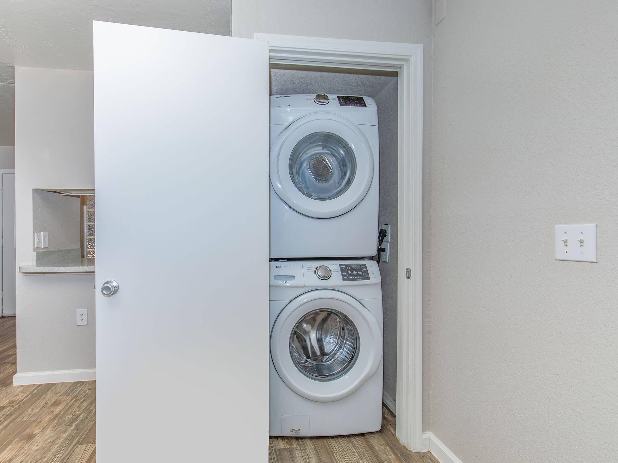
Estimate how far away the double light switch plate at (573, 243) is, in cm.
95.4
